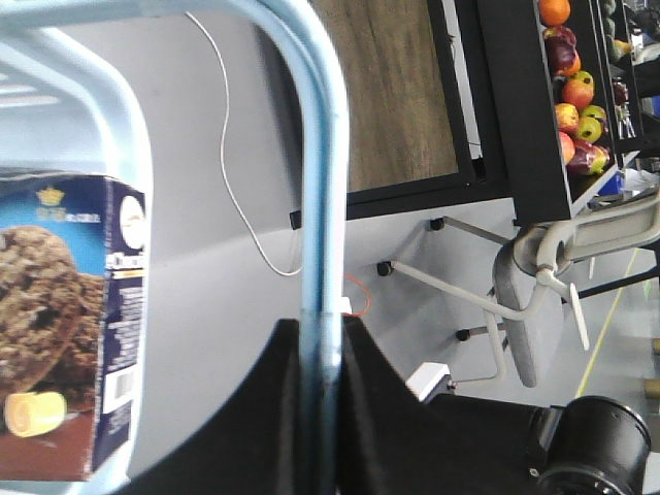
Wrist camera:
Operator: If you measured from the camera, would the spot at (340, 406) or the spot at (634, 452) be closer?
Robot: The spot at (340, 406)
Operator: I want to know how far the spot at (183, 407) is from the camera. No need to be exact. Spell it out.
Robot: One thousand one hundred sixty-five millimetres
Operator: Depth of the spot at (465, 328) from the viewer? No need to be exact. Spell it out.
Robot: Two thousand three hundred thirty-two millimetres
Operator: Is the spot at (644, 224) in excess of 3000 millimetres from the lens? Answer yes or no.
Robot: No
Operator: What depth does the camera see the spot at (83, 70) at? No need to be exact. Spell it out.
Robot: Two hundred thirty-two millimetres
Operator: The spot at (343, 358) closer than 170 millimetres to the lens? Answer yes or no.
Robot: Yes
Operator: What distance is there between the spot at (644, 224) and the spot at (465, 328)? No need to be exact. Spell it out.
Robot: One thousand forty millimetres
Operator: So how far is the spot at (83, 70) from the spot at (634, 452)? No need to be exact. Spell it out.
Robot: Five hundred twenty-one millimetres
